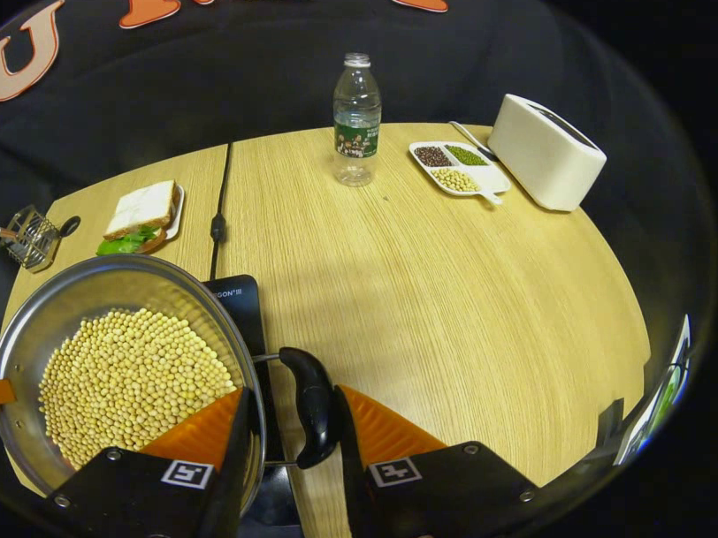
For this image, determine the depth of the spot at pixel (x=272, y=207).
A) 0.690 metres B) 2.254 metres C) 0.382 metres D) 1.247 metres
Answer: C
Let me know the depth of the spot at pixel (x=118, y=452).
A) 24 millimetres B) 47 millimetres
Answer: B
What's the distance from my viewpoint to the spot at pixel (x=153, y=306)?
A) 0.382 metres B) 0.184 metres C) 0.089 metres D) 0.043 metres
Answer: B
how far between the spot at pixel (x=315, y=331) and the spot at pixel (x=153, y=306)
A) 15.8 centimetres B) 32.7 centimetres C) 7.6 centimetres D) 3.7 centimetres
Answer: A
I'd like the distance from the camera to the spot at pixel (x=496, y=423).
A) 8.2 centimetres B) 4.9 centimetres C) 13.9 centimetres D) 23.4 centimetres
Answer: D
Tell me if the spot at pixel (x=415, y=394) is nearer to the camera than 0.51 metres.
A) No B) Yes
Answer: B
